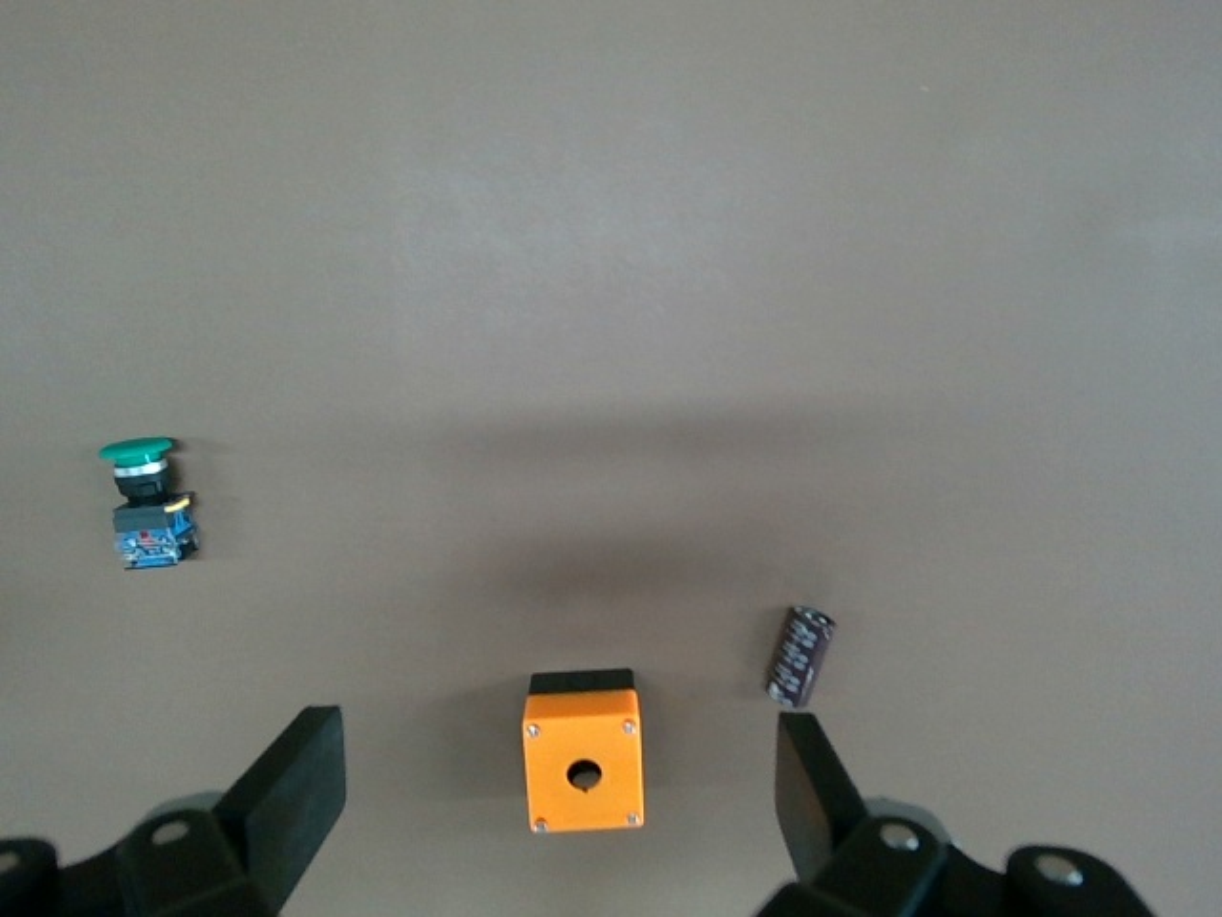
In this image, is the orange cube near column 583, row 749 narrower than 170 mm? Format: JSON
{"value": true}
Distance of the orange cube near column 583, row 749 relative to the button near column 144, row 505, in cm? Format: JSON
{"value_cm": 31.0}
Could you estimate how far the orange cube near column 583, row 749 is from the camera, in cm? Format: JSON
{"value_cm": 45.3}
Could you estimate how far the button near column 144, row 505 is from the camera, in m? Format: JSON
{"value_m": 0.453}
